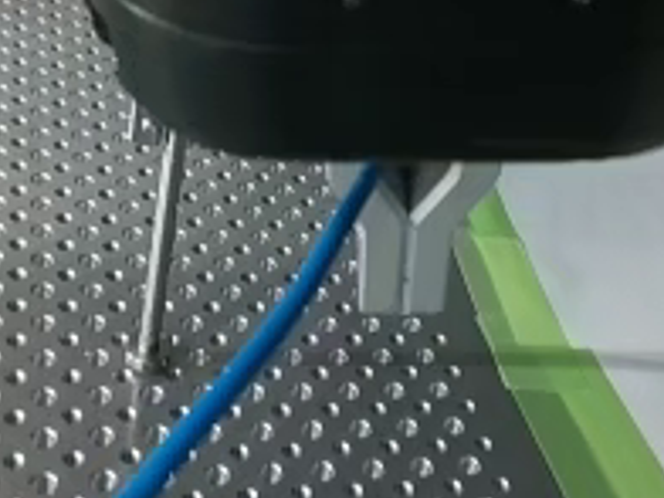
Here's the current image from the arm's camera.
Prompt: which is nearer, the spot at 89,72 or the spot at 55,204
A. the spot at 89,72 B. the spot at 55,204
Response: B

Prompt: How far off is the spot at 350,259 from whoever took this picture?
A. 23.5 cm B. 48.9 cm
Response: B

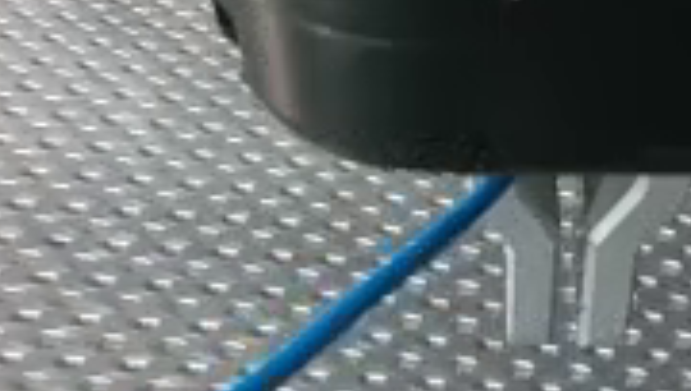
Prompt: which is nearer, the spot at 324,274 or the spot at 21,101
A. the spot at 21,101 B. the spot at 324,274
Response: B

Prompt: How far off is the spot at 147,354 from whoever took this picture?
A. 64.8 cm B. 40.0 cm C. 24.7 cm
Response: B

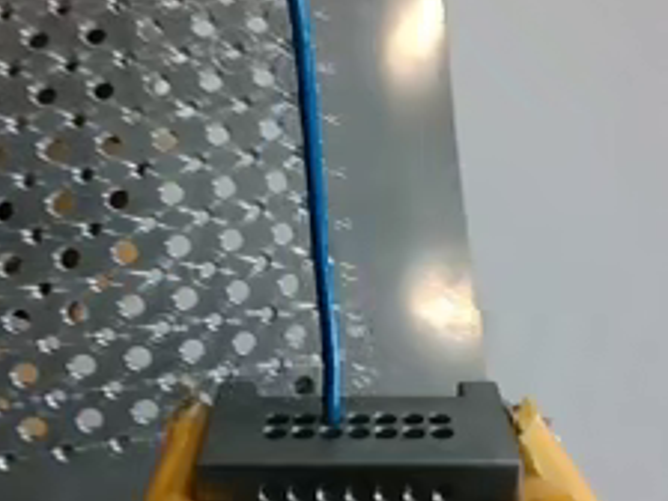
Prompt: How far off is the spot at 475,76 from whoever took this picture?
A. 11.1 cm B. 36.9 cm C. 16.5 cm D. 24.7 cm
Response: B

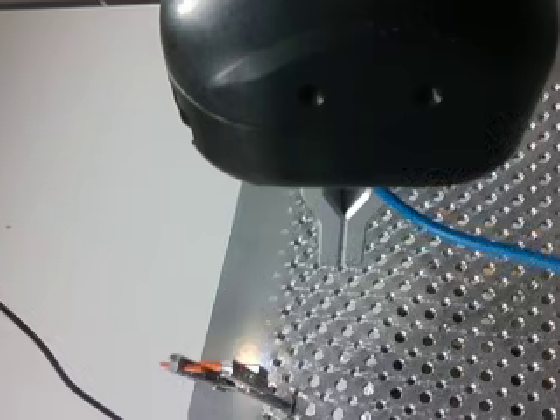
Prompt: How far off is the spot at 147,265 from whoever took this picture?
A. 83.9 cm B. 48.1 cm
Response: B

